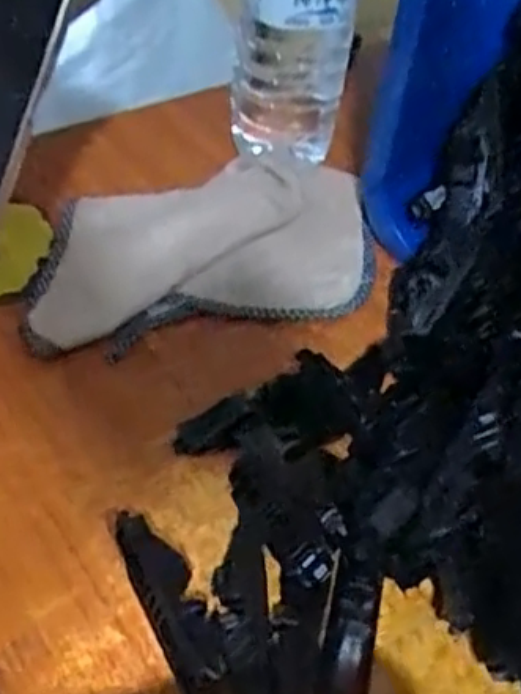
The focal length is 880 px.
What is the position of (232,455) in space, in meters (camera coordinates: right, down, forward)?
(-0.013, 0.049, 0.404)

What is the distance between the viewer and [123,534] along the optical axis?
1.204ft

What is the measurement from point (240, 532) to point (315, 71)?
29.1 centimetres

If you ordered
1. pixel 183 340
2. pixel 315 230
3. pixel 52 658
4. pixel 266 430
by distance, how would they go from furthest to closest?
pixel 315 230
pixel 183 340
pixel 266 430
pixel 52 658

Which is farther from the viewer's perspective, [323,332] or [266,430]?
[323,332]

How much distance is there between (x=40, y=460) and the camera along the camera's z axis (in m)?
0.398

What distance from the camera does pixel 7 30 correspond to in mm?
420

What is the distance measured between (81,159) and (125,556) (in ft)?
0.946

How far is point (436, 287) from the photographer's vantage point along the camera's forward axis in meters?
0.444

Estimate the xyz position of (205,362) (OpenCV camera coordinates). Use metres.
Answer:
(-0.027, 0.008, 0.443)

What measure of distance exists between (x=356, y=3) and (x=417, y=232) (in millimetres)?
135

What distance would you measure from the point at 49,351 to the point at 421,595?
0.207 m

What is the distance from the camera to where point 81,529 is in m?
0.374

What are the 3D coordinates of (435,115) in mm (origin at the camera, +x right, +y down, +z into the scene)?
(95, -126, 473)

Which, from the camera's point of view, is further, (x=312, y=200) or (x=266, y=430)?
(x=312, y=200)

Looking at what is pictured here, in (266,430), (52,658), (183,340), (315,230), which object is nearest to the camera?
(52,658)

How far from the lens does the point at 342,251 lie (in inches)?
19.69

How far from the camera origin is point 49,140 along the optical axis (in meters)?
0.549

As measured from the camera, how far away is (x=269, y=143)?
564 mm

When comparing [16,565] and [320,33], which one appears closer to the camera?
[16,565]

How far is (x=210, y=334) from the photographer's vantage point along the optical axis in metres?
0.458

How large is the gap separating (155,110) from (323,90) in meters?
0.124

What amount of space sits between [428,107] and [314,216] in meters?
0.089
